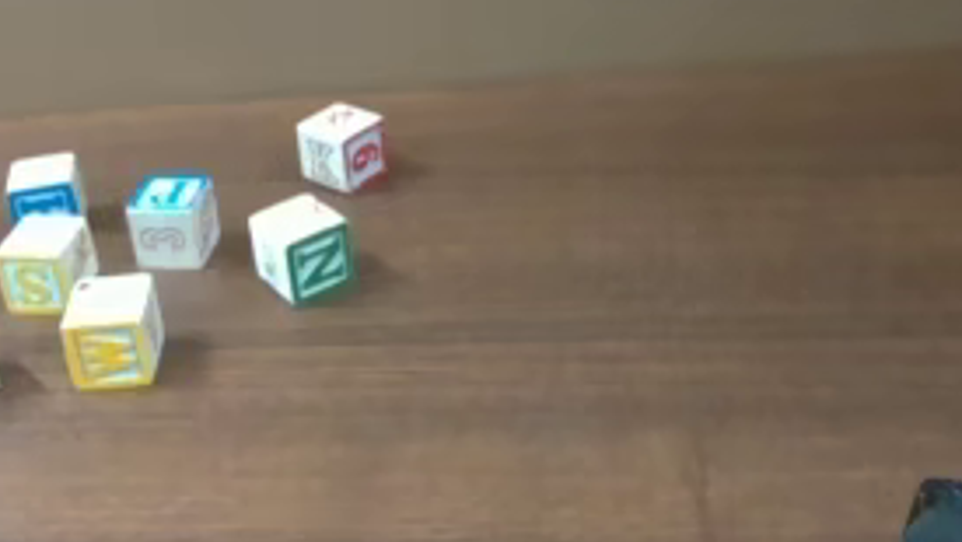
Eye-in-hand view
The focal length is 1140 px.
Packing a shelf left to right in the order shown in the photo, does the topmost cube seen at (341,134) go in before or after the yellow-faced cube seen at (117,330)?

after

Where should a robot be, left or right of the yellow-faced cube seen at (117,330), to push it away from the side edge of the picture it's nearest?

left

